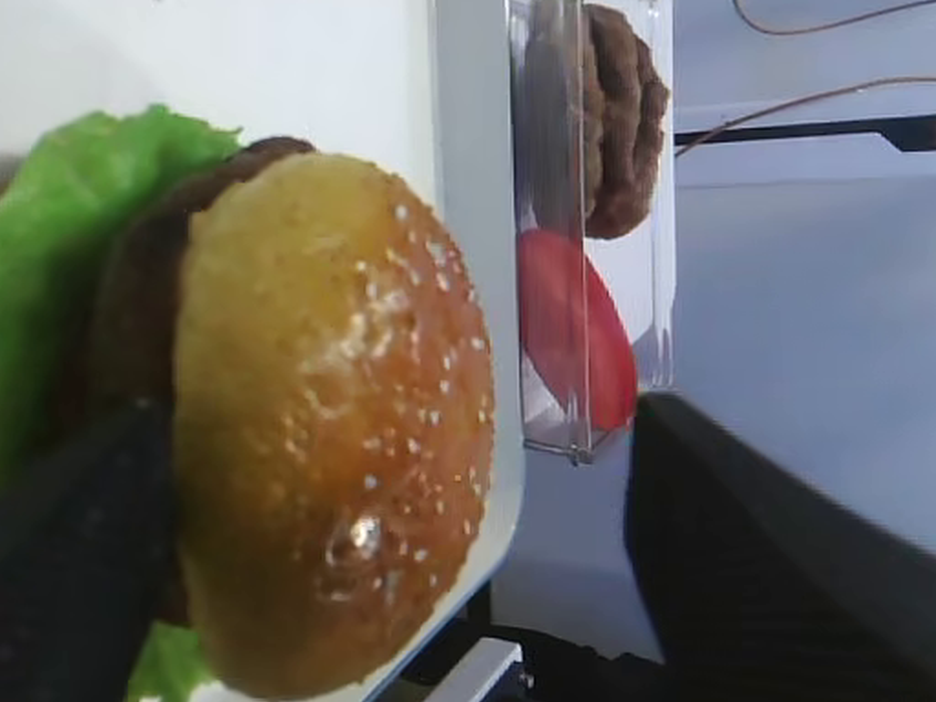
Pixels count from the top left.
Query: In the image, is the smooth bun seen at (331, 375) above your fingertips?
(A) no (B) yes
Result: (B)
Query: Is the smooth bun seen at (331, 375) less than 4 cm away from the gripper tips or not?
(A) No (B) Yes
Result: (B)
